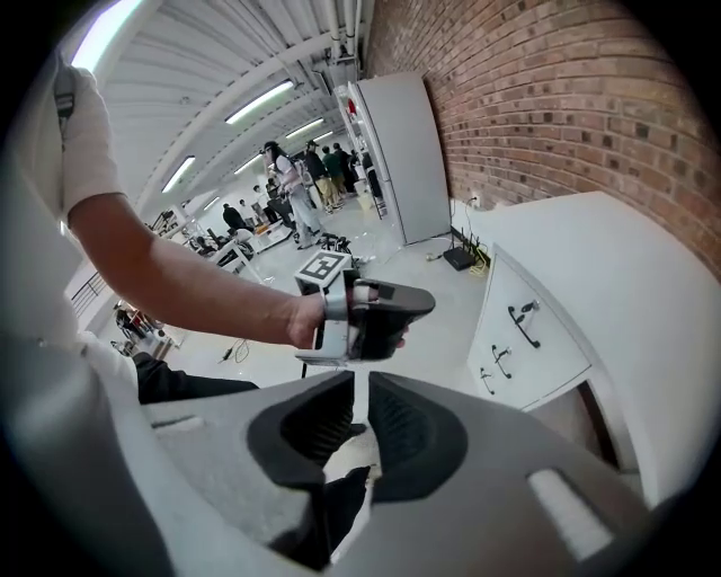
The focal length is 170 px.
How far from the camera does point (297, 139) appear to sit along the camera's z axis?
4.749 metres

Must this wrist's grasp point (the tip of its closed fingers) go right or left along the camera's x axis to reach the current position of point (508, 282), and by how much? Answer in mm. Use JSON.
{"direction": "right", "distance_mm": 346}

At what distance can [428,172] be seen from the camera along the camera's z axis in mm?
1267

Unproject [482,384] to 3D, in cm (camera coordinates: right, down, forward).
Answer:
(52.5, 41.8, 57.7)

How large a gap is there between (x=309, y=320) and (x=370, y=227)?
2.487 metres

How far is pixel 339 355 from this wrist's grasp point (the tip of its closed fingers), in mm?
79

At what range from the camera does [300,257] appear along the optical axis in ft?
8.627

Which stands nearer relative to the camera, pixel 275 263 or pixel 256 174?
pixel 275 263

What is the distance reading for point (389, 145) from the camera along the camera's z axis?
1127mm

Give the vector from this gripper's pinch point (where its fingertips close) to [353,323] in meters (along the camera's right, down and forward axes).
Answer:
(-0.002, -0.007, 0.103)

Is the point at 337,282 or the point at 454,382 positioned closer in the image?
the point at 337,282

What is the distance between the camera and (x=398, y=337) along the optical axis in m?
0.224

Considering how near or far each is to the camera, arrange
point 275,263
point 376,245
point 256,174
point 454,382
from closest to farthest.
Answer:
point 454,382, point 376,245, point 275,263, point 256,174

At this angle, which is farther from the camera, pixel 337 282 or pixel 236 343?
pixel 236 343

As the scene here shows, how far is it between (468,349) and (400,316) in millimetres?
839

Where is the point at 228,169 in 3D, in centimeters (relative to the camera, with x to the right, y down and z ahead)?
(-486.9, -435.2, 456.9)

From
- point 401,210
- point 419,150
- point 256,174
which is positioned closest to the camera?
point 419,150

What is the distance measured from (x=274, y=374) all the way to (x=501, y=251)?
1.485 m

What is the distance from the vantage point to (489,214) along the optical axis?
0.300 meters

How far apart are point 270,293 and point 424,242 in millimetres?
1736

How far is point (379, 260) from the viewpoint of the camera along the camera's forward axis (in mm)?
1725

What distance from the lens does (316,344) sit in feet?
0.651

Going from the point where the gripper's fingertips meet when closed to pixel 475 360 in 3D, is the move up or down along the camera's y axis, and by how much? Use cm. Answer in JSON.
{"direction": "down", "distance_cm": 26.0}

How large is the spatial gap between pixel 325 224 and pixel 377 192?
4.816 feet

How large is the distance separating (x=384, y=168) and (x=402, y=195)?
0.941ft

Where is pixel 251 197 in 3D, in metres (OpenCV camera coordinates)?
(-4.108, -3.404, 5.374)

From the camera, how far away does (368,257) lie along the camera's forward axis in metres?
1.834
